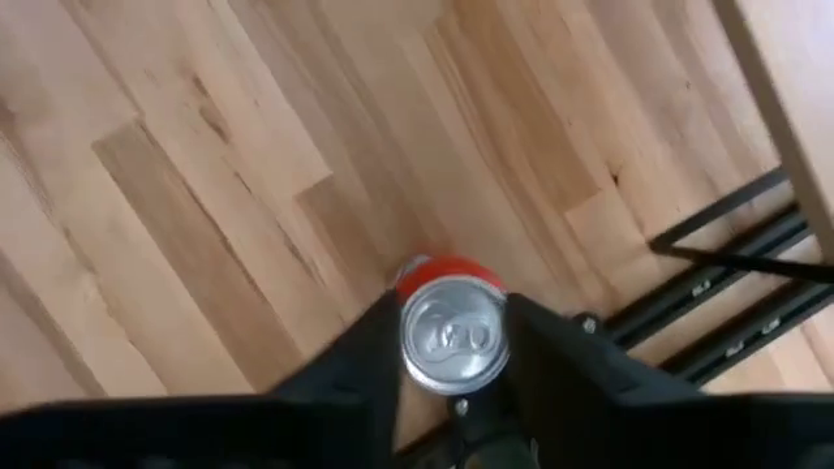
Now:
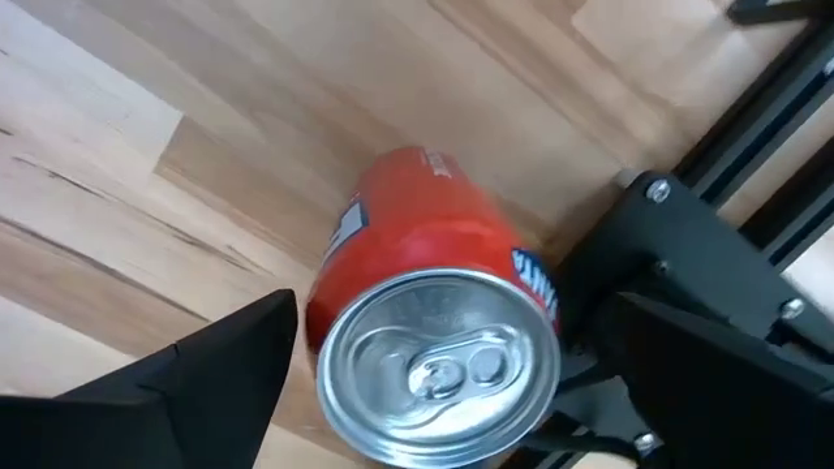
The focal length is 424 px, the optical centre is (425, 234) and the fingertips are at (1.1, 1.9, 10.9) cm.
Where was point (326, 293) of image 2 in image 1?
[407, 281]
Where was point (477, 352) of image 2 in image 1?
[477, 327]
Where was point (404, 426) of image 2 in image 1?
[430, 360]
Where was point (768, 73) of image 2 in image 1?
[666, 285]
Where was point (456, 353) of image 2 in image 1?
[467, 324]
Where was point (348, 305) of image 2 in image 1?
[424, 285]
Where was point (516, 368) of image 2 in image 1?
[492, 342]
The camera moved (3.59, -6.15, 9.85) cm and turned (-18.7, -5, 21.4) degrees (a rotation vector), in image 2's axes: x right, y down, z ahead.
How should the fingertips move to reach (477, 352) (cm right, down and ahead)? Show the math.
Match in image 1: (477, 327)
Lens distortion: small
With the camera's turn undone = (477, 327) rotated by (18.7, 5, -21.4) degrees = (519, 158)
Parallax in y = 158 - 352 = -194 px
Pixels from centre = 158 - 234 = -76 px
Depth = (focal length * move down - pixels from centre * move ahead) / parallax = (424 * (-6.15) - (-76) * 9.85) / (-194) = (-2607.6 - (-748.6)) / (-194) = -1859 / (-194) = 9.6 cm
Right of the camera = (x - centre x) * depth / focal length = (477 - 425) * 9.6 / 424 = 1.2 cm
Down from the camera = (y - centre y) * depth / focal length = (352 - 234) * 9.6 / 424 = 2.7 cm
From the fingertips = (right, down, depth) - fingertips = (1.2, 2.7, 9.6) - (1.1, 1.9, 10.9) = (0.1, 0.8, -1.3) cm
Would the fingertips close on that exact spot? yes
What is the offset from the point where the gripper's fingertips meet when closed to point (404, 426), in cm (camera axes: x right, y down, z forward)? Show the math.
Match in image 1: (430, 360)
Lens distortion: small
With the camera's turn undone = (430, 360) rotated by (18.7, 5, -21.4) degrees = (485, 205)
Parallax in y = 205 - 426 = -221 px
Pixels from centre = 205 - 234 = -29 px
Depth = (focal length * move down - pixels from centre * move ahead) / parallax = (424 * (-6.15) - (-29) * 9.85) / (-221) = (-2607.6 - (-285.65)) / (-221) = -2321.95 / (-221) = 10.5 cm
Right of the camera = (x - centre x) * depth / focal length = (404 - 425) * 10.5 / 424 = -0.5 cm
Down from the camera = (y - centre y) * depth / focal length = (426 - 234) * 10.5 / 424 = 4.8 cm
From the fingertips = (right, down, depth) - fingertips = (-0.5, 4.8, 10.5) - (1.1, 1.9, 10.9) = (-1.6, 2.9, -0.4) cm
Would the fingertips close on that exact spot? no
